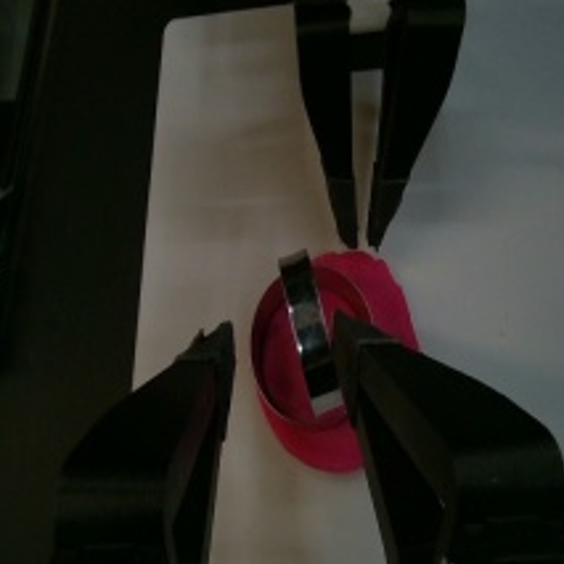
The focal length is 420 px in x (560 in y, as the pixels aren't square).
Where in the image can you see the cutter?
(303, 311)

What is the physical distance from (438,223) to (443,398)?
0.16 metres

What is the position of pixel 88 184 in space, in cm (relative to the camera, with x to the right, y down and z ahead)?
(-12.4, -4.7, 26.0)

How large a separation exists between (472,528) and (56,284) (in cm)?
24.6

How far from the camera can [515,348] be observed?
0.22 m

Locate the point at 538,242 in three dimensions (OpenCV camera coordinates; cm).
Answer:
(13.8, -1.6, 22.9)

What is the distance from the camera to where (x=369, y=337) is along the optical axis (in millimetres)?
120

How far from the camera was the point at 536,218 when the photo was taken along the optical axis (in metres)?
0.23

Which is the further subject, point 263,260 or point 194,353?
point 263,260

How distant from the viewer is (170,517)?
0.234 ft

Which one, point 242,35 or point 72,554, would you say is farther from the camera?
point 242,35

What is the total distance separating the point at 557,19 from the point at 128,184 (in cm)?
27.3

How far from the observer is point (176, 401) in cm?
9.1

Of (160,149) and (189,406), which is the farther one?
(160,149)

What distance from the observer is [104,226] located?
0.25 meters

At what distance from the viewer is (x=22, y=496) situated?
0.737ft

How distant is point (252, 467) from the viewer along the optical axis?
0.21 meters

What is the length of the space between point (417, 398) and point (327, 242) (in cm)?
15.5
